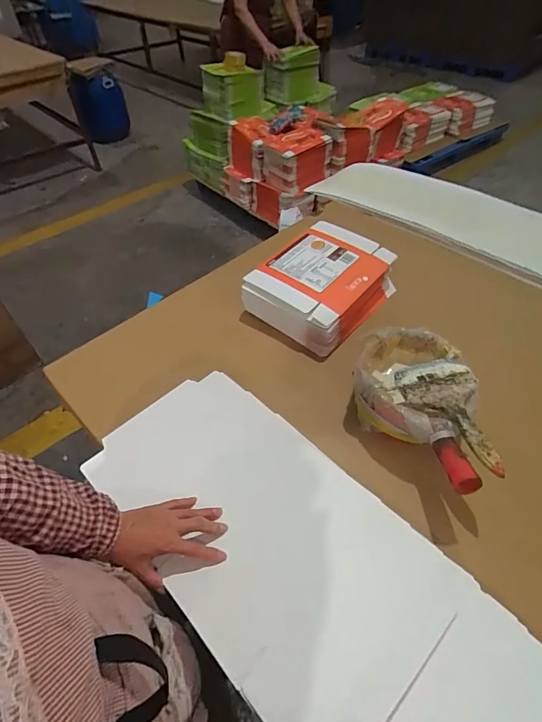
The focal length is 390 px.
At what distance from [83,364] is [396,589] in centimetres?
70.6

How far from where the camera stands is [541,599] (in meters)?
0.576

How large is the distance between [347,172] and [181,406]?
1159 mm

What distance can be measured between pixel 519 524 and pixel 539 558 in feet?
0.167

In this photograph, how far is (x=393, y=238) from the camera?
1062mm

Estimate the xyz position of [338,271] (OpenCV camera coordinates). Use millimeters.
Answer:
(151, -199, 860)

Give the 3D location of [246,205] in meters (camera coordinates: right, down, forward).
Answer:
(-0.169, -1.058, 2.632)

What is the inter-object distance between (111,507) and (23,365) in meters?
1.579

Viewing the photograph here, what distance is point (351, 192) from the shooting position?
56.45 inches

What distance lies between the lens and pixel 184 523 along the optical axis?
0.537m

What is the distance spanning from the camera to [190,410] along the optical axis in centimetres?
72.0

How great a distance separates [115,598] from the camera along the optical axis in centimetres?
37.5

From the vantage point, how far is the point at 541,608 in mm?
569

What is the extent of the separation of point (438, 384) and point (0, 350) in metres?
1.742

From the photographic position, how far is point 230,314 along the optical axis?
0.886 m

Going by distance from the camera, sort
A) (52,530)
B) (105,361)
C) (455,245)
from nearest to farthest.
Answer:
(52,530) → (105,361) → (455,245)

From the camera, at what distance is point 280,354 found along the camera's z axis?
839mm

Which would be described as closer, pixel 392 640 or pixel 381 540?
pixel 392 640

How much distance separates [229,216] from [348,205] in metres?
1.732

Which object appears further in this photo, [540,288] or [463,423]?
[540,288]

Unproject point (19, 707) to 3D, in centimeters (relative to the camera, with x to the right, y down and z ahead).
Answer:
(-11.2, 15.5, 17.3)

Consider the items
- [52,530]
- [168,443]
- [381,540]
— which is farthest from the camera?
[168,443]

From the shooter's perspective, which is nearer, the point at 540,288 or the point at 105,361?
the point at 105,361
